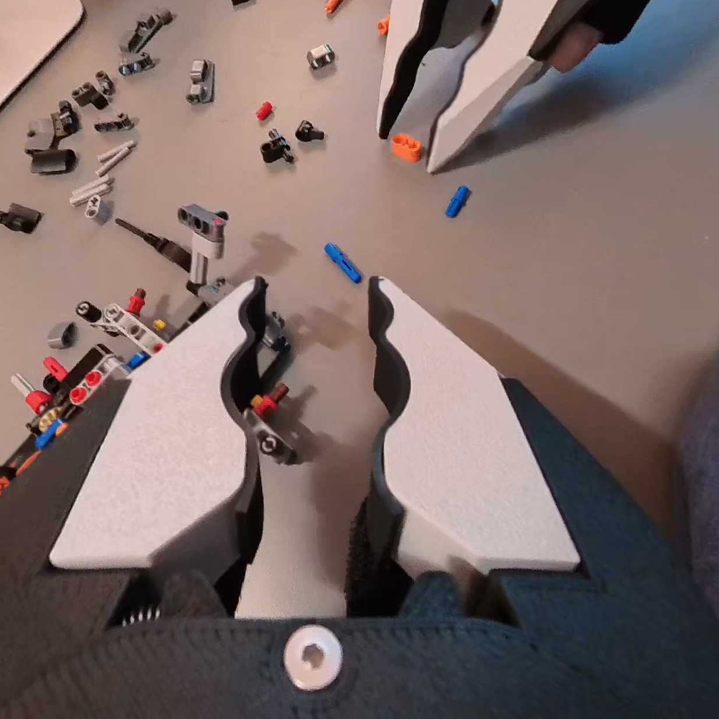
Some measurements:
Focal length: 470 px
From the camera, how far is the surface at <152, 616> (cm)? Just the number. 6.5
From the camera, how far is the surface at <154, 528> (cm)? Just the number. 6.5
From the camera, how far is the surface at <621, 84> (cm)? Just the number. 24.0
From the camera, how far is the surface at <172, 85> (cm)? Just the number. 27.7
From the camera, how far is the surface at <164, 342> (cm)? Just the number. 18.4
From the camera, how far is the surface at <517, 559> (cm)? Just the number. 6.6
